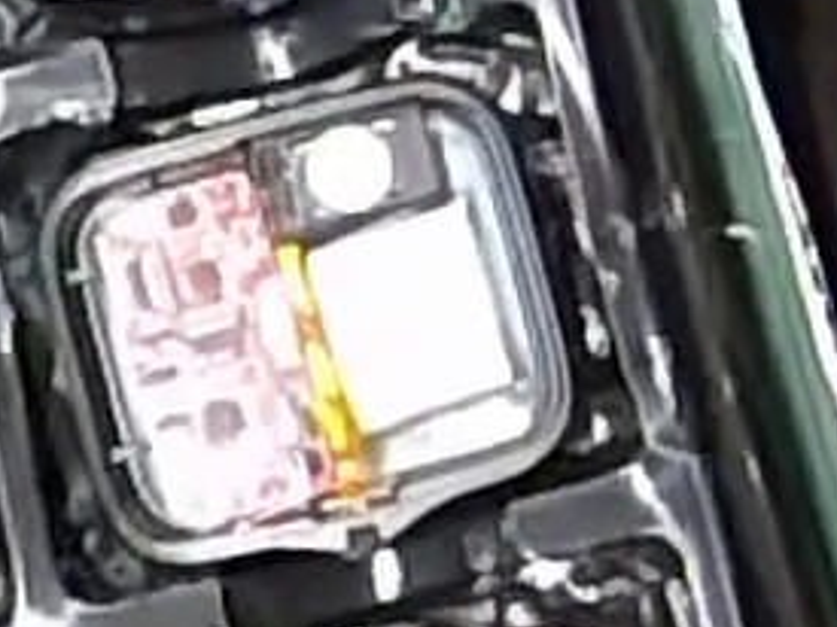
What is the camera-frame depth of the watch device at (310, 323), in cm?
20.8
